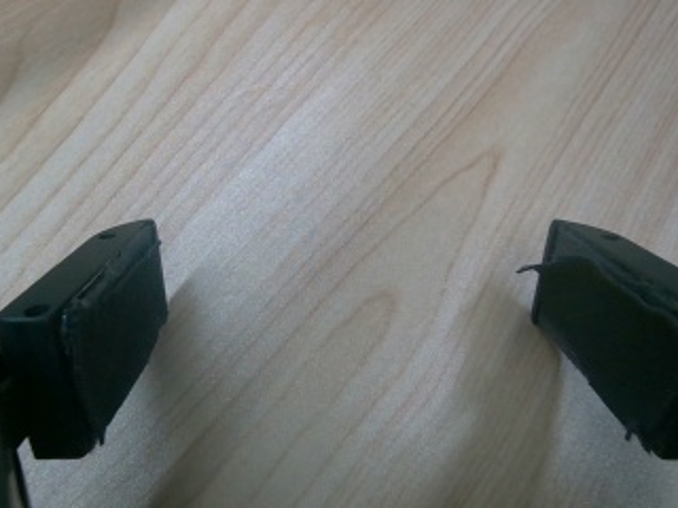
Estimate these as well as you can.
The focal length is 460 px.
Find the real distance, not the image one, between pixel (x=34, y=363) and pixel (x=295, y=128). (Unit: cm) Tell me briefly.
Looks like 8 centimeters.
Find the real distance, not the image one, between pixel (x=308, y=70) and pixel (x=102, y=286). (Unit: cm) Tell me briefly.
Looks like 9 centimeters.
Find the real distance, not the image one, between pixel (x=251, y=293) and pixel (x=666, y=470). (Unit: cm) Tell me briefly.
Looks like 9 centimeters.
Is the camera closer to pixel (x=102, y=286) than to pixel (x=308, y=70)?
yes
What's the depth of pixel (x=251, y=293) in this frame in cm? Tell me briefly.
10 centimeters from the camera.
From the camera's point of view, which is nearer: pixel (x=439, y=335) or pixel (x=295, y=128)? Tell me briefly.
Pixel (x=439, y=335), by the look of it.
